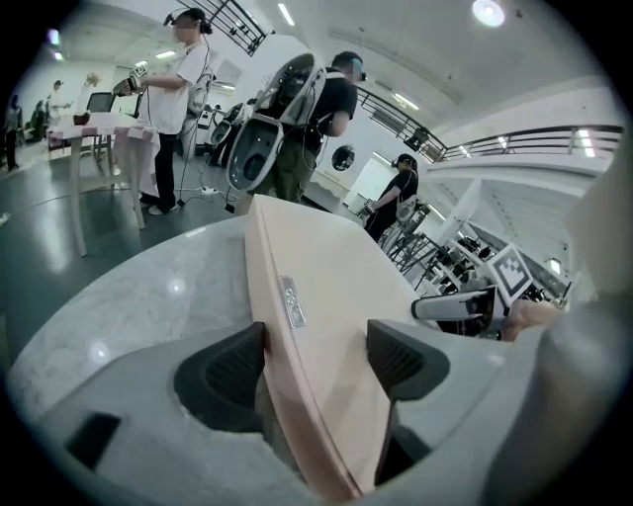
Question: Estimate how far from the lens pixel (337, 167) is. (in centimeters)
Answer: 294.7

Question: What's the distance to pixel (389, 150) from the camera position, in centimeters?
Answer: 377.1

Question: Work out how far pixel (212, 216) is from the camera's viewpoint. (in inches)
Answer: 52.5

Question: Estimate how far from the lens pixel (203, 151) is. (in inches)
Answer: 97.6

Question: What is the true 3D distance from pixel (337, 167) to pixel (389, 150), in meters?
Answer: 2.267

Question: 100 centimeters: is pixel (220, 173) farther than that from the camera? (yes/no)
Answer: Yes

